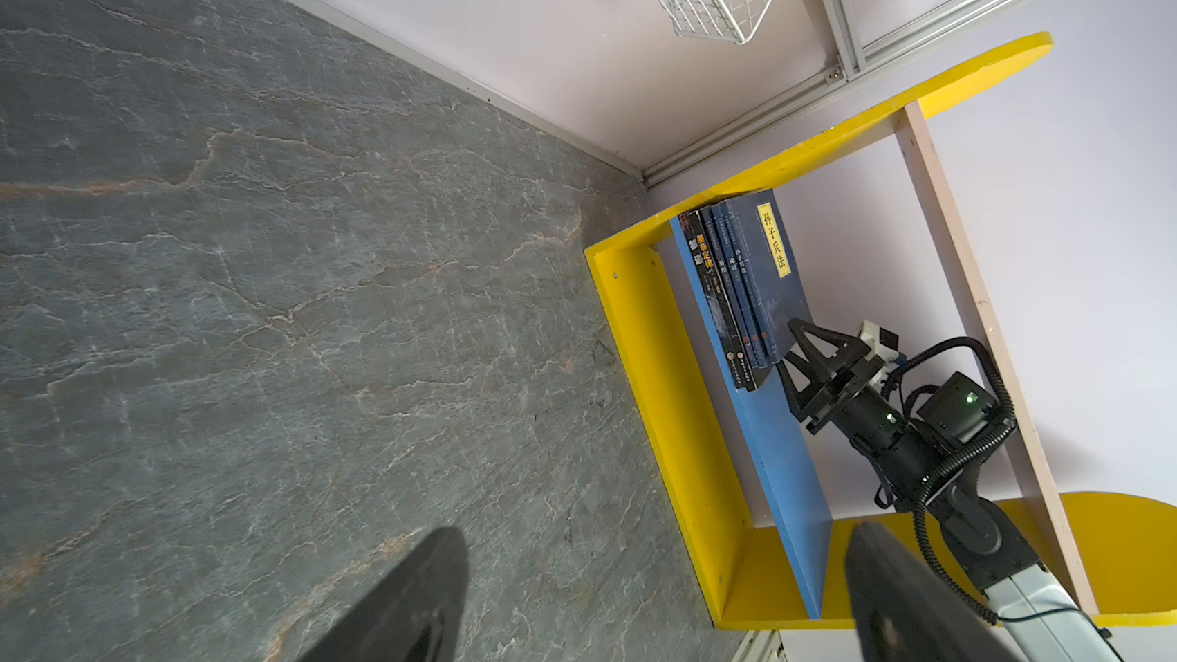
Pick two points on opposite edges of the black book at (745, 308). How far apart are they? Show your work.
Real span ≈ 18.4 cm
Edge pixels: (714, 204), (763, 367)
Span in pixels = √((763 - 714)² + (367 - 204)²) = 170 px
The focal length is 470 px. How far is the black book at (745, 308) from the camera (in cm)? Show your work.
Distance = focal length · real span / span in pixels = 470 · 18.4 / 170 = 50.9 cm
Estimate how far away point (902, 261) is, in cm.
68.7
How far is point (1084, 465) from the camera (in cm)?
61.7
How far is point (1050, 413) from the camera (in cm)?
63.3
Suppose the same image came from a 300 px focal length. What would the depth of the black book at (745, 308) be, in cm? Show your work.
Distance = focal length · real span / span in pixels = 300 · 18.4 / 170 = 32.5 cm
